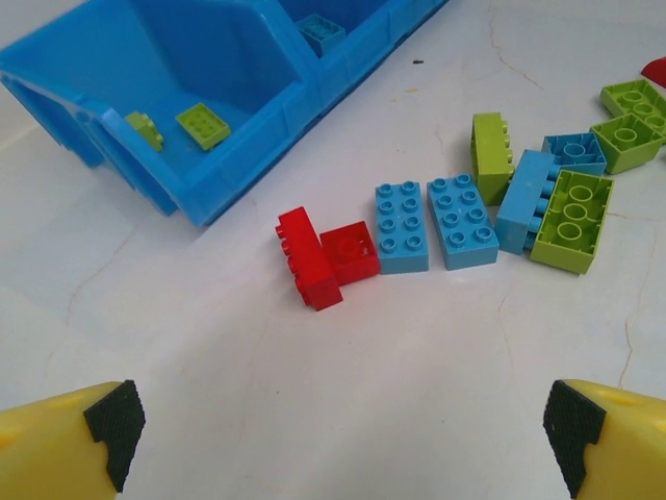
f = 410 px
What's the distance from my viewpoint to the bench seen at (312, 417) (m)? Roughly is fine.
0.23 m

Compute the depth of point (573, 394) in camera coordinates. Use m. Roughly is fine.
0.08 m

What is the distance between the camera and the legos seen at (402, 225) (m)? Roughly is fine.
0.27 m

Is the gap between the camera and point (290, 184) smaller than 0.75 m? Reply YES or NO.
YES

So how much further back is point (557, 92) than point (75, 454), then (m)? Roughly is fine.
0.27 m

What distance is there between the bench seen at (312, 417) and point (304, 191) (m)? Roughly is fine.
0.18 m

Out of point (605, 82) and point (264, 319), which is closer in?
point (264, 319)

